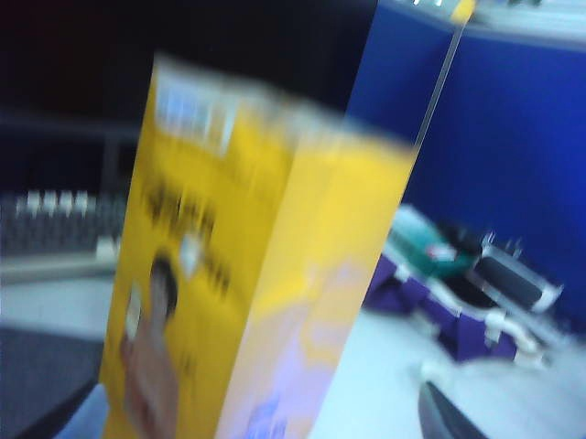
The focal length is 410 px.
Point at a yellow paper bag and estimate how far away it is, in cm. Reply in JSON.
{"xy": [266, 275], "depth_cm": 18.5}
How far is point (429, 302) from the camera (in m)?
0.579
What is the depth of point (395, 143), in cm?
96.0
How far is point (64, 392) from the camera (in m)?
0.342
